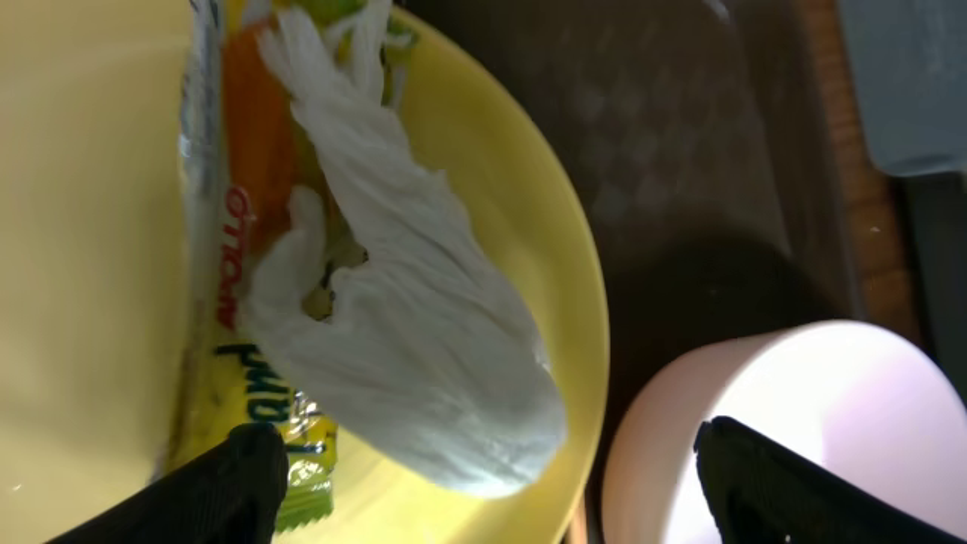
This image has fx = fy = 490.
[request] how much further does the gripper need to advance to be level with the plate at (92, 233)
[reply] 3.9 cm
[request] Sideways adjustment for the plate at (92, 233)?
[reply] left by 9.5 cm
[request] Compute the up-down displacement of the plate at (92, 233) from the gripper's pointing axis in the gripper frame.
[reply] up by 2.9 cm
